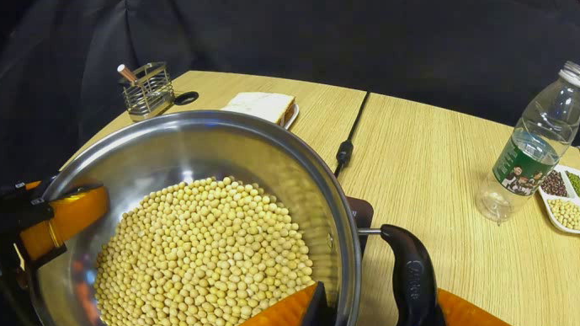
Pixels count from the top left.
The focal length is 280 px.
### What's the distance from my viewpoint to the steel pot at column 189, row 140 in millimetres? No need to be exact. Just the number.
235

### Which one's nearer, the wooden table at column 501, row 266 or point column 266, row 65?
wooden table at column 501, row 266

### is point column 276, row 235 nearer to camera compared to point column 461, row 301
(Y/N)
N

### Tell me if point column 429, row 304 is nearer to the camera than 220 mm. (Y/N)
Y

